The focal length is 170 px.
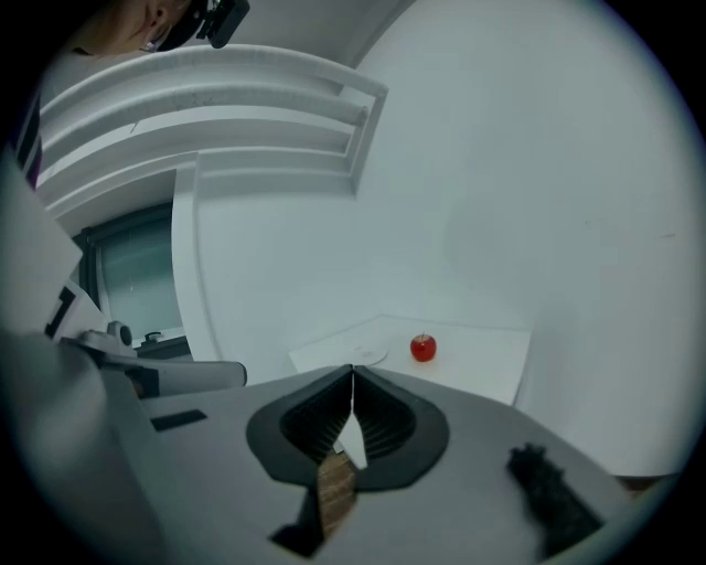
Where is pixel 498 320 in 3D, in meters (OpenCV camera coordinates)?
(0.514, 0.140, 0.483)

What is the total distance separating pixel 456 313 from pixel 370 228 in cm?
65.8

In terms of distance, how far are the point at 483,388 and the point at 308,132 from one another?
1.426 meters

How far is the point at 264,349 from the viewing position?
2.307 ft

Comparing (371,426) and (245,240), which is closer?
(371,426)

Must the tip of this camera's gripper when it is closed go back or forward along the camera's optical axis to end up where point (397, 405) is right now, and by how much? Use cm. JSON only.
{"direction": "back", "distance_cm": 4.3}

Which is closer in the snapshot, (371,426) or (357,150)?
(371,426)

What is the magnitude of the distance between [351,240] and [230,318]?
2.533 ft

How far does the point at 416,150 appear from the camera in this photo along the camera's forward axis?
0.599m

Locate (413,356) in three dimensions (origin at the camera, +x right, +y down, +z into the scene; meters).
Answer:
(0.185, 0.239, 0.487)

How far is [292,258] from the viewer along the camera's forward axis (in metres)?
0.815

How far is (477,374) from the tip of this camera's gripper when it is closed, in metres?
0.410

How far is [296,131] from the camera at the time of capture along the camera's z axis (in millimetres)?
794

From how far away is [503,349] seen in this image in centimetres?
37.4

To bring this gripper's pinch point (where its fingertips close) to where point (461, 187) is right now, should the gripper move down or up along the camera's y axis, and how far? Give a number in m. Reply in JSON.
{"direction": "up", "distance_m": 0.397}

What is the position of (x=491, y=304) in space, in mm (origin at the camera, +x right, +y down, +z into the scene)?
(490, 80, 498)

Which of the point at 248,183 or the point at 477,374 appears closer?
the point at 477,374

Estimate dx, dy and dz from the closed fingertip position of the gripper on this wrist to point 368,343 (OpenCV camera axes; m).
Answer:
(0.066, 0.207, 0.565)

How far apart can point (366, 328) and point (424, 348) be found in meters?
0.445

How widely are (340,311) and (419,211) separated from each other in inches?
25.61

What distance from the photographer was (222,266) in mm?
644

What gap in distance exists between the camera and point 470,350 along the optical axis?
1.408 ft

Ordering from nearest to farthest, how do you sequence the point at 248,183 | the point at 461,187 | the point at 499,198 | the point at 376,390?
the point at 376,390 < the point at 499,198 < the point at 461,187 < the point at 248,183

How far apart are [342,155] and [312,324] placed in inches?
45.53

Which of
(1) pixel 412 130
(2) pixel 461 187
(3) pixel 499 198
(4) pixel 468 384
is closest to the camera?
(4) pixel 468 384

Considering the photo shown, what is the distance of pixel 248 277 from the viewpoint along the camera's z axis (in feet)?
2.302

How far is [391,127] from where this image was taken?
0.661 m
